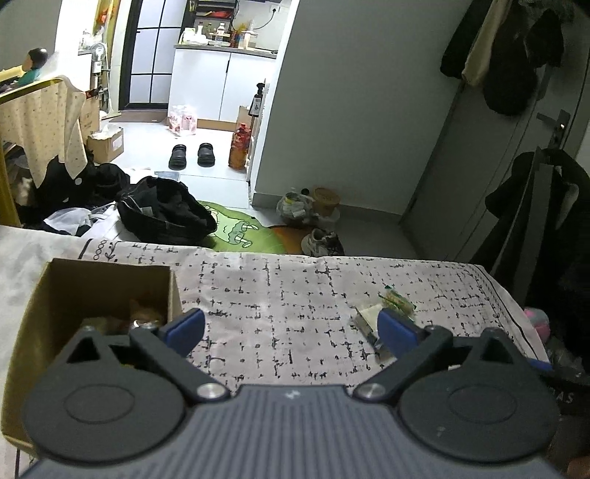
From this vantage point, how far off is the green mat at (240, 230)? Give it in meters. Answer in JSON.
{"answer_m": 1.228}

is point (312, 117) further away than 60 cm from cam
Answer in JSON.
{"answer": true}

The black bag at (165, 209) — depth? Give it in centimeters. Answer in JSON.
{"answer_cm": 92.6}

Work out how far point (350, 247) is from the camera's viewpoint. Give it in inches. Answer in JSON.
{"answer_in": 51.9}

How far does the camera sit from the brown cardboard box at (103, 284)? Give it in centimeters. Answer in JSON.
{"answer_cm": 24.7}

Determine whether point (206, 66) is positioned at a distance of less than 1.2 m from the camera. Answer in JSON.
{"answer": false}

